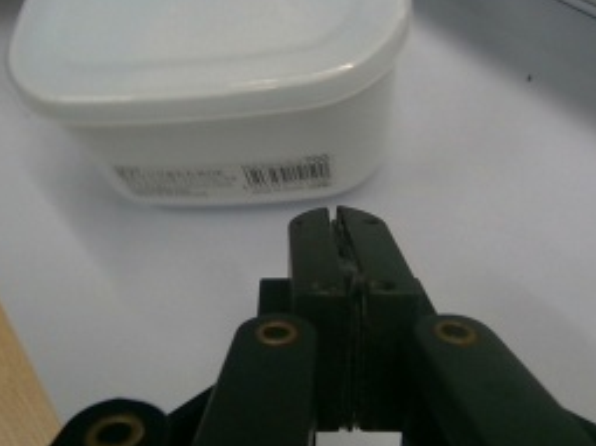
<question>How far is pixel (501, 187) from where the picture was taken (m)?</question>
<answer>roughly 0.172 m</answer>
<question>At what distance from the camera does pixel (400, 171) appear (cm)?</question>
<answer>roughly 18.0 cm</answer>
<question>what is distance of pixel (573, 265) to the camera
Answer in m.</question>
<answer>roughly 0.156 m</answer>
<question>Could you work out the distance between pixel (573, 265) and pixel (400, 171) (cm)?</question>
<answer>roughly 6.2 cm</answer>
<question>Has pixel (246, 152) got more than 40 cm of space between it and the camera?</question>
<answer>no</answer>
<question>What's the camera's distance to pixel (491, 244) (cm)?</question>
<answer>roughly 16.3 cm</answer>
